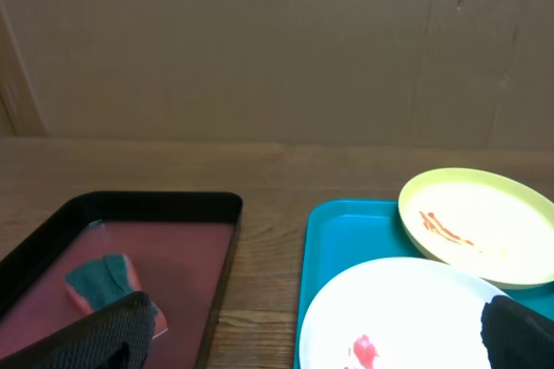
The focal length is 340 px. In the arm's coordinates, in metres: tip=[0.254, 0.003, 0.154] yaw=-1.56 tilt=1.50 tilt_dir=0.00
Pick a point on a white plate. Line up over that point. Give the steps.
White plate: pixel (404, 314)
Going straight down, the gripper lands: below the picture
Gap right in the picture ≈ 0.078 m
Gap up in the picture ≈ 0.131 m
Picture right, in the arm's axes = (cos(yaw), sin(yaw)) = (cos(-1.56), sin(-1.56)) = (0.011, -1.000)
Picture up, in the arm's axes = (-sin(yaw), cos(yaw)) = (1.000, 0.011)
Move = gap right × picture right + gap up × picture up = 0.078 × (0.011, -1.000) + 0.131 × (1.000, 0.011) = (0.132, -0.077) m
New position = tip + move = (0.254, 0.003) + (0.132, -0.077) = (0.386, -0.074) m
Distance to move = √(0.132² + (-0.077)²) = 0.153 m
Lined up to begin with (within 0.02 m)? 0.153 ≥ 0.02, so no
